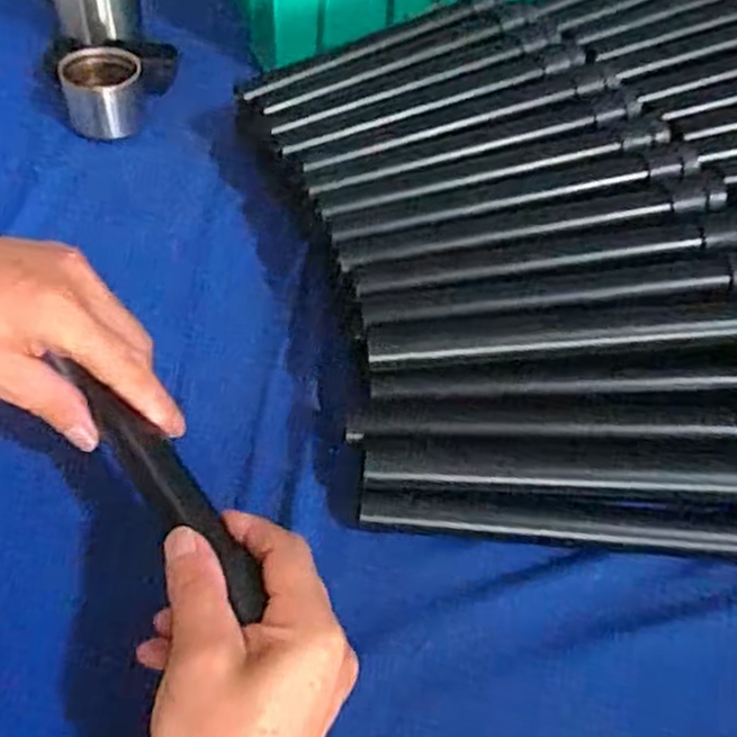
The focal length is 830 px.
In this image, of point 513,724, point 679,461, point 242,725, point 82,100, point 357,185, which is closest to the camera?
point 242,725

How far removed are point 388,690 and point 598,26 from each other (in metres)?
0.529

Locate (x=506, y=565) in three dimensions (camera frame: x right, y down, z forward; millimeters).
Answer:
(74, 105, 439)

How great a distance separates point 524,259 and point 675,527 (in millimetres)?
176

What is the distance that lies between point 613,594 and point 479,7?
1.575 feet

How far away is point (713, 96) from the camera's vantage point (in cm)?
60.5

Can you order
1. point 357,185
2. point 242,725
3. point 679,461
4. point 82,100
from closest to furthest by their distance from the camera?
point 242,725
point 679,461
point 357,185
point 82,100

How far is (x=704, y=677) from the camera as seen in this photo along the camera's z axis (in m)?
0.403

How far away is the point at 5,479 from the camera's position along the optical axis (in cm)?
46.3

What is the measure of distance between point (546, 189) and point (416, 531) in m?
0.241

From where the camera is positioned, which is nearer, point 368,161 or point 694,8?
point 368,161

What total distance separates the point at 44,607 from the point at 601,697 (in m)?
0.292

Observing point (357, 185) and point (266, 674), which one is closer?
point (266, 674)

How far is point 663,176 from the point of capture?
53.9cm

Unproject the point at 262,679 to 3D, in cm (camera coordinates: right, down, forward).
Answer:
(-3.9, 11.5, 30.3)

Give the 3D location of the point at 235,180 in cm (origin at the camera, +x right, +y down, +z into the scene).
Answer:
(-10.3, -14.4, 63.7)

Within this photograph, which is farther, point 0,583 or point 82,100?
point 82,100

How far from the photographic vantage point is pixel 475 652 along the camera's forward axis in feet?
1.340

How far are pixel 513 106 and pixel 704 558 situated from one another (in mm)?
337

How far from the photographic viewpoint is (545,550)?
0.444 metres

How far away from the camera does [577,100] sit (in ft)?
1.970

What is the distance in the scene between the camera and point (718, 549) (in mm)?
434

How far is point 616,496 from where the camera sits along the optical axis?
42.8cm
